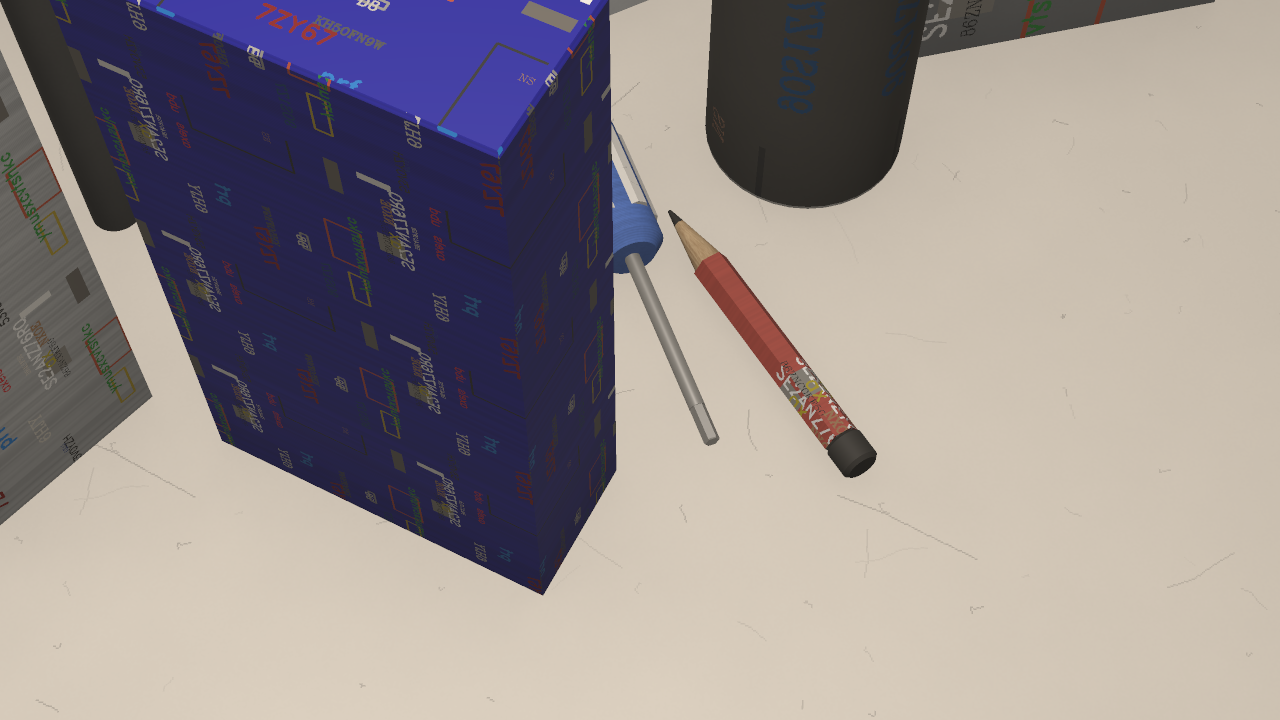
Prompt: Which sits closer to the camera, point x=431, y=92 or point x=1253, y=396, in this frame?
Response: point x=431, y=92

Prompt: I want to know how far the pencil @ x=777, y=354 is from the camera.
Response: 47.6 centimeters

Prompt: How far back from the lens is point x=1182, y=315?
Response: 49.3 centimeters

